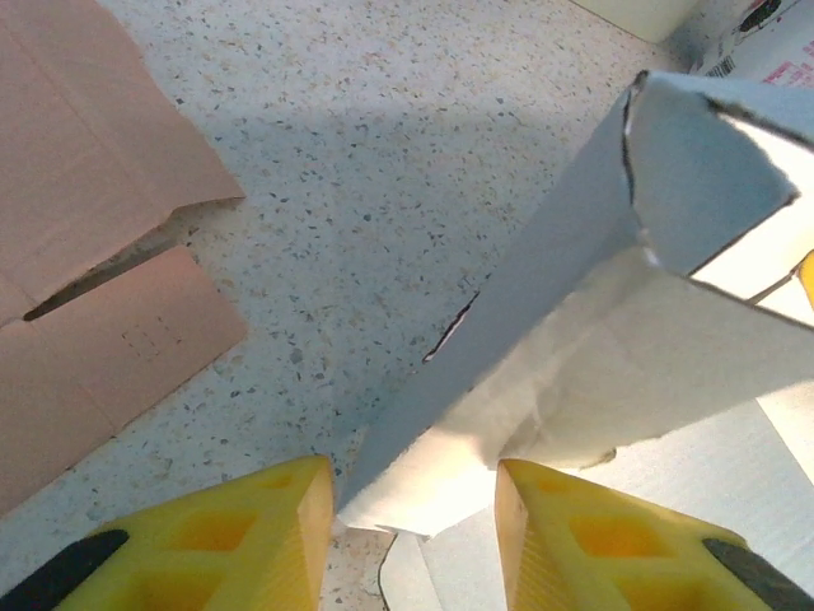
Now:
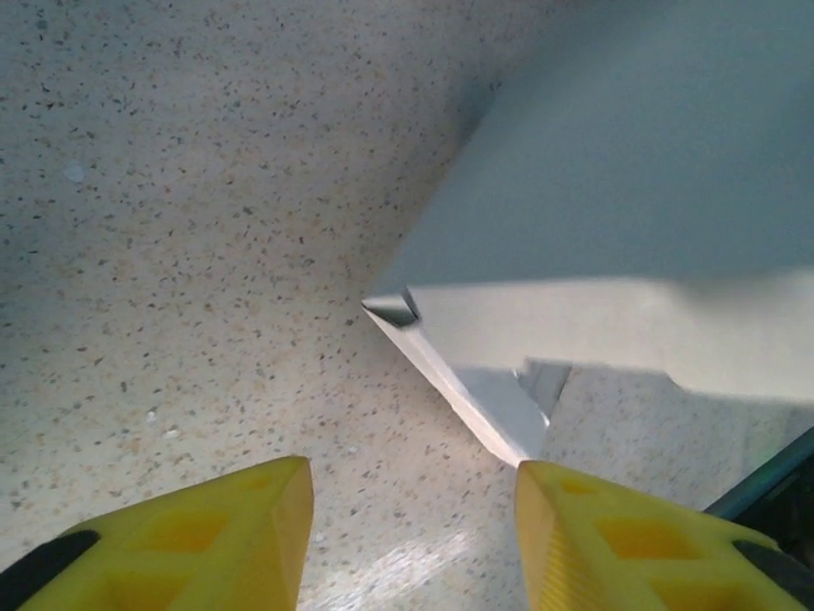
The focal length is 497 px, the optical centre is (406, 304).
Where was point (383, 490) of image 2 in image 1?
out of view
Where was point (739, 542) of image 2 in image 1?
on the gripper
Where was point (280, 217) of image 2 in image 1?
hidden
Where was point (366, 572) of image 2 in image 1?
out of view
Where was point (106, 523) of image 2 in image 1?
on the gripper
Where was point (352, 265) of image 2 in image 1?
hidden
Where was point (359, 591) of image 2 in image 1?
out of view
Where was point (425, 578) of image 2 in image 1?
out of view
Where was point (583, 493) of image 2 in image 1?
on the gripper
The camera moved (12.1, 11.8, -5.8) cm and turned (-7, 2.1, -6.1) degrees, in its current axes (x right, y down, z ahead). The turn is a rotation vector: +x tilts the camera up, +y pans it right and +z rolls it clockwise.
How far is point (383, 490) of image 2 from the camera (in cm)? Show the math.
Same point in image 1: out of view, so can't triangulate
Estimated depth ≈ 24.1 cm
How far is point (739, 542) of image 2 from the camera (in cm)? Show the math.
Same point in image 1: it moves with the camera, so can't triangulate
Estimated depth ≈ 6.2 cm
